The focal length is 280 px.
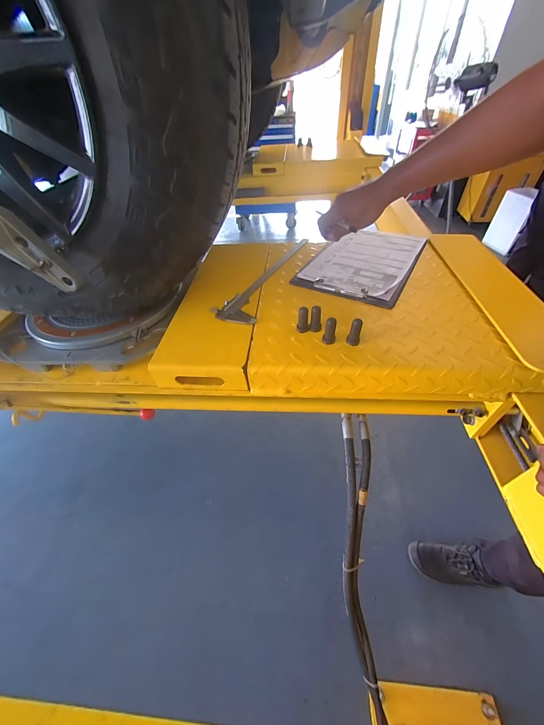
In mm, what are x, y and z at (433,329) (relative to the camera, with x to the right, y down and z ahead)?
(287, -58, 490)

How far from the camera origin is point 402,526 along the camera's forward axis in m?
1.081

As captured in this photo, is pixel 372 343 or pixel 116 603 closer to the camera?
pixel 372 343

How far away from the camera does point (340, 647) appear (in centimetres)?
89.7

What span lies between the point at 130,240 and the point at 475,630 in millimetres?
1438

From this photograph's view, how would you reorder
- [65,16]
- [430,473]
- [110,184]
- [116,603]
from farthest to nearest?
[430,473], [116,603], [110,184], [65,16]

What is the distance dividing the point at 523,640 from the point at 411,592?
1.059 feet

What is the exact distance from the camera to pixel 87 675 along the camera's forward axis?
84.2 centimetres

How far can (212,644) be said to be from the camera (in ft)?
2.937

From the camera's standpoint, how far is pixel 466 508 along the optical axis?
108.8cm

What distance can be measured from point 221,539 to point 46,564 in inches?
24.97

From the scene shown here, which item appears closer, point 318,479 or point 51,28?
point 51,28

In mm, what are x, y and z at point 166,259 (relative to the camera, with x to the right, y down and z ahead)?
(-179, -175, 469)

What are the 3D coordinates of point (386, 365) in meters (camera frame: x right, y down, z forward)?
(0.182, 0.005, 0.438)

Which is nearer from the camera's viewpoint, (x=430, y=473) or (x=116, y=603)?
(x=116, y=603)

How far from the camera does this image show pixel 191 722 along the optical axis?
2.537ft

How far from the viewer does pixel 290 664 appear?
2.836 feet

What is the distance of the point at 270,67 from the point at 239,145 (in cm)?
50.4

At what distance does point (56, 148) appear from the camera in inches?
14.06

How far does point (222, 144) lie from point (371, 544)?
4.166 ft

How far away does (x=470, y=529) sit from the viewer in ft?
3.417

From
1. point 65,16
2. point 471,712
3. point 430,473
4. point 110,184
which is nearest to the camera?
point 65,16

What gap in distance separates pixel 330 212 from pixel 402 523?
3.773 feet
